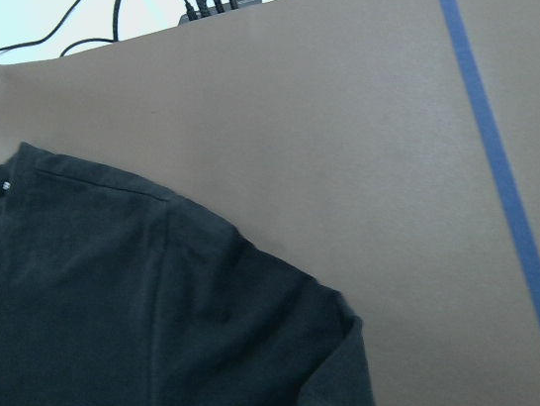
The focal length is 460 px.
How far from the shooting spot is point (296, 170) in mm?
290

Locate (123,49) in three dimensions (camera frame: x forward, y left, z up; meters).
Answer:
(0.372, 0.121, 0.127)

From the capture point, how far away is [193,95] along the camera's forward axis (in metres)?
0.335

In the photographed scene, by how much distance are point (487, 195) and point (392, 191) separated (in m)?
0.051

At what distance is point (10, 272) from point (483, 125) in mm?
320

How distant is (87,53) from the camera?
14.92 inches

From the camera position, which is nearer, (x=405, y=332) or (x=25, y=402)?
(x=405, y=332)

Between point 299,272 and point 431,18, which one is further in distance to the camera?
point 431,18

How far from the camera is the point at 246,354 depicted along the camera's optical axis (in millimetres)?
254

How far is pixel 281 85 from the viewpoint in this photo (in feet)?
1.044

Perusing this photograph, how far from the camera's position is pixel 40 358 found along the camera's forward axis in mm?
279

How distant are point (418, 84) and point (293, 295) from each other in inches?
6.09

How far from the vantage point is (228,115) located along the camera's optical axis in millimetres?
320

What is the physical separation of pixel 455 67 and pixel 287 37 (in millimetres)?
119

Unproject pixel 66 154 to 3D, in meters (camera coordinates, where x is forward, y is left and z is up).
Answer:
(0.345, 0.155, 0.037)

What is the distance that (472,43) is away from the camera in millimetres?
293

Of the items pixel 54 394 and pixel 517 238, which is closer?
pixel 517 238

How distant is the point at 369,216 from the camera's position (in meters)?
0.267

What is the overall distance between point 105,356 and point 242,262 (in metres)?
0.096

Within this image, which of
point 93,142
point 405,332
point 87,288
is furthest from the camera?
point 93,142

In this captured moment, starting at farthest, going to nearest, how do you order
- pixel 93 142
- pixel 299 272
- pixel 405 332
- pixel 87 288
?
pixel 93 142 → pixel 87 288 → pixel 299 272 → pixel 405 332

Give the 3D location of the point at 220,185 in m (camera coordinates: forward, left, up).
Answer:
(0.301, 0.033, 0.011)

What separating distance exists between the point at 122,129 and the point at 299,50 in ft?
0.469
